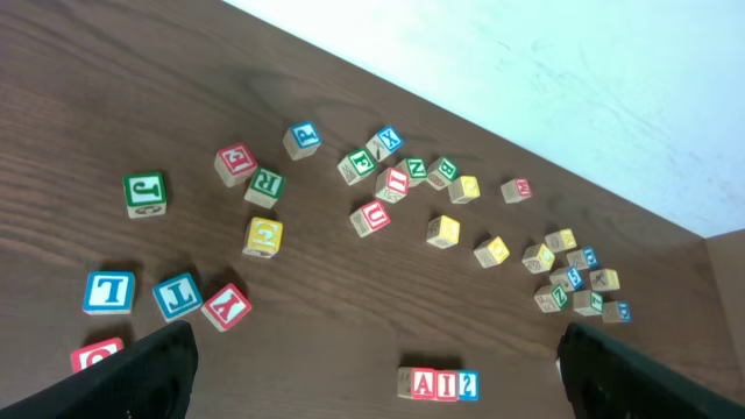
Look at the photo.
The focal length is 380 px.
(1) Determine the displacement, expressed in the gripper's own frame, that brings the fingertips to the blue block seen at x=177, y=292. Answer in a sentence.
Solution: The gripper should go 165 mm to the left, 129 mm down and 182 mm forward.
